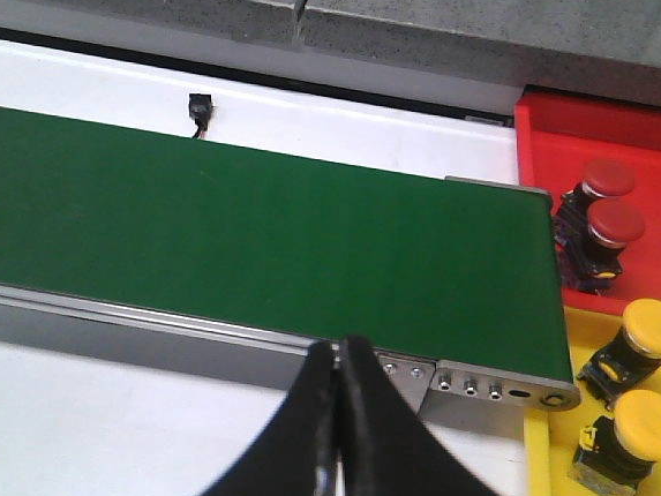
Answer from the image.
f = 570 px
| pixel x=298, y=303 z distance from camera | 33.6 cm |
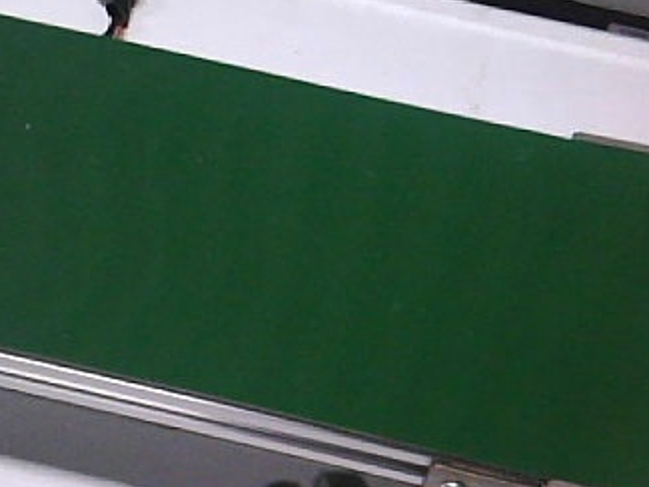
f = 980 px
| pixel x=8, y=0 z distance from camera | 51.4 cm |
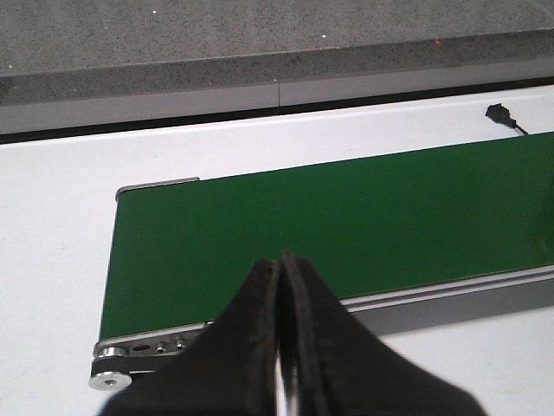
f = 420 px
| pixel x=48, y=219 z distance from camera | 47.6 cm |
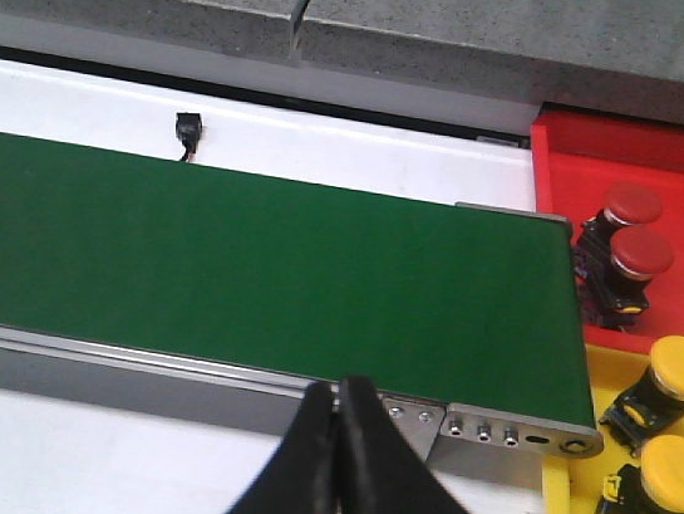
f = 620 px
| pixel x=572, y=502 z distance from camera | 35.6 cm |
